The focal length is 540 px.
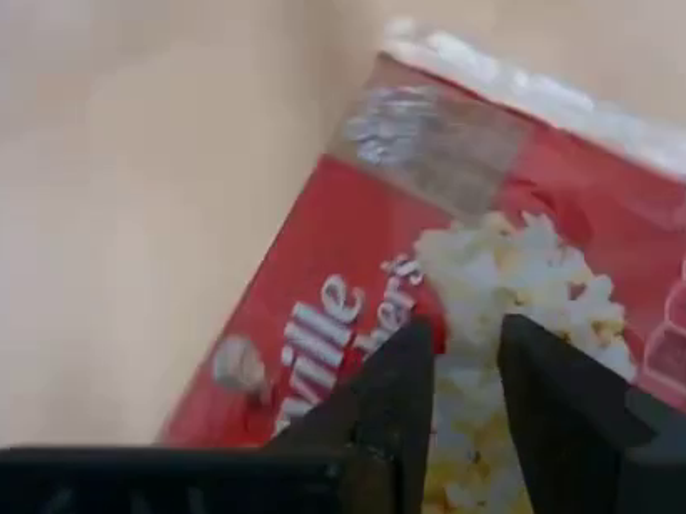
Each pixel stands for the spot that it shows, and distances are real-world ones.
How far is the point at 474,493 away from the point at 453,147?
0.242ft

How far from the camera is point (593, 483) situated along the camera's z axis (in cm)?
6.2

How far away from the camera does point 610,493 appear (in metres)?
0.058

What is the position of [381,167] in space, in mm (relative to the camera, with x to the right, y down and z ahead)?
(9, -21, 125)

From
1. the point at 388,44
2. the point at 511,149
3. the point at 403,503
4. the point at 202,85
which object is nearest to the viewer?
the point at 403,503

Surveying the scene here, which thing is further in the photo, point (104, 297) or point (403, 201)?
point (104, 297)

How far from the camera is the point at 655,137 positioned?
109 millimetres

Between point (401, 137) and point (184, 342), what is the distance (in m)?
0.076

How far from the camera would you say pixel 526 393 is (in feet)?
0.281

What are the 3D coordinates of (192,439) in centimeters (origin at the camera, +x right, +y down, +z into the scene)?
(-3.4, 4.2, 13.2)

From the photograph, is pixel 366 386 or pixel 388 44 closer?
pixel 366 386

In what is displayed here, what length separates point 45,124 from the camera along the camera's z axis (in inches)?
6.95

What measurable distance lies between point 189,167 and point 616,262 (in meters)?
0.113

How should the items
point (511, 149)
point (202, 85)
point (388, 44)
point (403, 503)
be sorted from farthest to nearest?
point (202, 85)
point (388, 44)
point (511, 149)
point (403, 503)

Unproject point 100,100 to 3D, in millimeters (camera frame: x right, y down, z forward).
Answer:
(-72, -47, 171)

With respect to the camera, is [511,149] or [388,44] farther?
[388,44]

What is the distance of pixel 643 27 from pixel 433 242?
0.236 feet

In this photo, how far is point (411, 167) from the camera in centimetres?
12.3

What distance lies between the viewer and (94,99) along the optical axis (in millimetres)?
172

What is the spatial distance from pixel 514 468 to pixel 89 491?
0.291ft

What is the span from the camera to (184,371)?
0.470ft

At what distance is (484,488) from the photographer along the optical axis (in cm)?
10.7
